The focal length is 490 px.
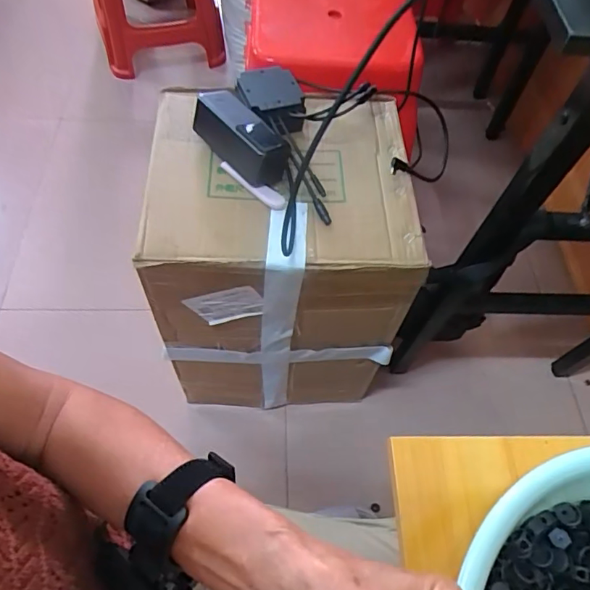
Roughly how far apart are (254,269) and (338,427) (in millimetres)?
512

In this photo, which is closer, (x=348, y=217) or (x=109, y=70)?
(x=348, y=217)

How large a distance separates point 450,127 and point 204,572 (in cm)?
142.3

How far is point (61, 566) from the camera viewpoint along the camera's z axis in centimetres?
27.6

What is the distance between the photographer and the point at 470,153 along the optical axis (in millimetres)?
1359

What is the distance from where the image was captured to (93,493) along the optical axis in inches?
12.01

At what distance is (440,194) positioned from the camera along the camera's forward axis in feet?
4.106

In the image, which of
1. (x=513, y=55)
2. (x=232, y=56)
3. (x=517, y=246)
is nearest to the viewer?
(x=517, y=246)

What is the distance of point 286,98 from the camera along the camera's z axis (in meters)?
0.637

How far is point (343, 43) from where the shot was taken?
95.7 cm

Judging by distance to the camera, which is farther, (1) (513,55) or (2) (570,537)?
(1) (513,55)

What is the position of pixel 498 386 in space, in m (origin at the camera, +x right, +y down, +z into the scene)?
(0.426, 0.192, 1.020)

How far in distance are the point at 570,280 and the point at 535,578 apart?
870 millimetres

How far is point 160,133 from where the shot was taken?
63.9 centimetres

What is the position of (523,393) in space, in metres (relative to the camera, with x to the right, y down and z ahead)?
(0.476, 0.206, 1.011)

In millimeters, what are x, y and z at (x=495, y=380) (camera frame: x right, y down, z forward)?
(423, 180, 1026)

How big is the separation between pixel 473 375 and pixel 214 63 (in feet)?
4.252

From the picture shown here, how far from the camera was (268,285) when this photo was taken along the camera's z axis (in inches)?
23.17

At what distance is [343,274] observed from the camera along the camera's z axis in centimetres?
57.4

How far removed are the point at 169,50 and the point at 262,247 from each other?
1351 mm

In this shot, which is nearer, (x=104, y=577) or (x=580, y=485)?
(x=104, y=577)

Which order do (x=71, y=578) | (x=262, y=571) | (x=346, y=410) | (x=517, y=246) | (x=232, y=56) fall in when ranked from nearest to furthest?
(x=262, y=571), (x=71, y=578), (x=517, y=246), (x=346, y=410), (x=232, y=56)

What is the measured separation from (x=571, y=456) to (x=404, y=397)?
66.6cm
